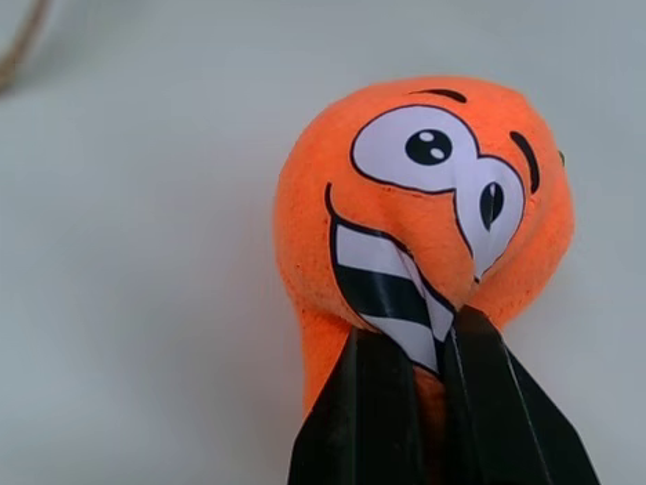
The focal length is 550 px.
Need to know if the surface at <341, 235> is further from the camera than the surface at <44, 87>.
A: No B: Yes
A
At what distance from the camera does the surface at <396, 300> appear?
A: 30.2 centimetres B: 7.8 centimetres C: 15.3 centimetres
B
the camera and the surface at <485, 163> less than 20 centimetres apart?
A: No B: Yes
B
How far is the surface at <349, 147> from where the picture was taken?
A: 4.3 centimetres B: 2.2 centimetres C: 8.7 centimetres
C
